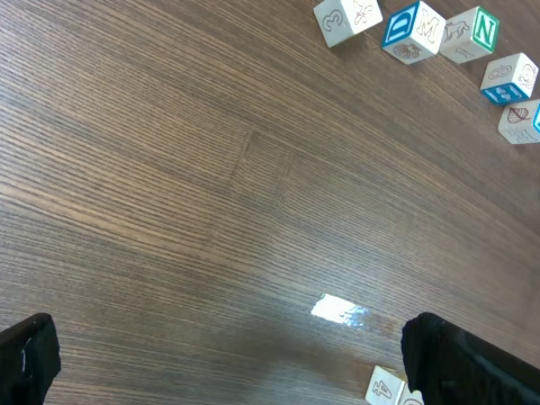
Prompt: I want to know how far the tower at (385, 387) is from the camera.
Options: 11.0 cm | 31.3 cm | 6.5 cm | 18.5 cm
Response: 31.3 cm

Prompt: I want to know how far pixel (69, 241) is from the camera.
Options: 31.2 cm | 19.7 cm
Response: 19.7 cm

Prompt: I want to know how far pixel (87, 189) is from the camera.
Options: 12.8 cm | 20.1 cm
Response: 20.1 cm

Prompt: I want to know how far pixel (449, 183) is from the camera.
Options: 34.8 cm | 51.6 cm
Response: 34.8 cm

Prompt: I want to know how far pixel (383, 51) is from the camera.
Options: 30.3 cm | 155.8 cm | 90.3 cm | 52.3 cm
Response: 30.3 cm

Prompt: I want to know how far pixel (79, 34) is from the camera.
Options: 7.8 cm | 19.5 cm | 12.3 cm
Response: 19.5 cm

